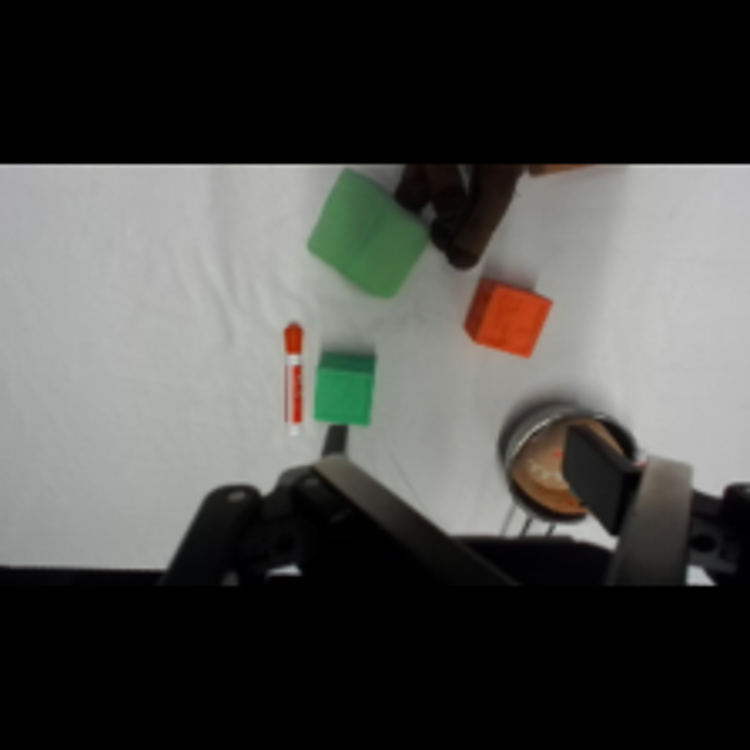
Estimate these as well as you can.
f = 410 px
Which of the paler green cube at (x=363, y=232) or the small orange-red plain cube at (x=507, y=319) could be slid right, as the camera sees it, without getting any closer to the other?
the small orange-red plain cube
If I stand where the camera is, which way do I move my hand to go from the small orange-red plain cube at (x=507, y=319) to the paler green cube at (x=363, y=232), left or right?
left
